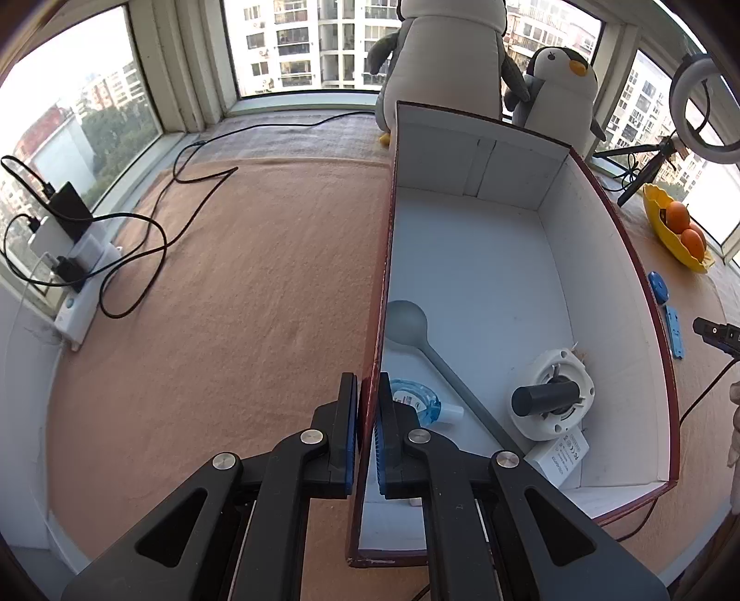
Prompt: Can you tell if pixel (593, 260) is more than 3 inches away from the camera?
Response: yep

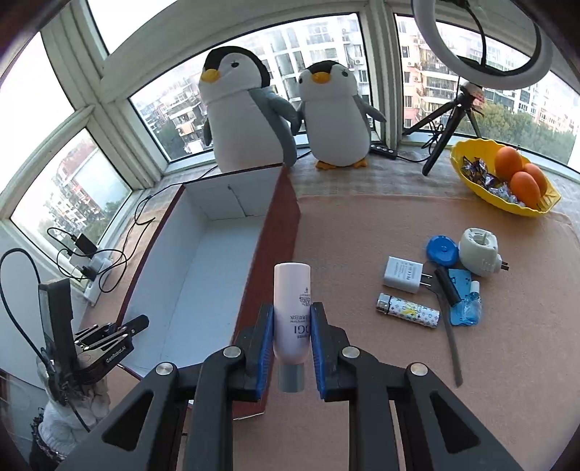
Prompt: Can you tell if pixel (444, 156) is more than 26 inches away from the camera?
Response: nope

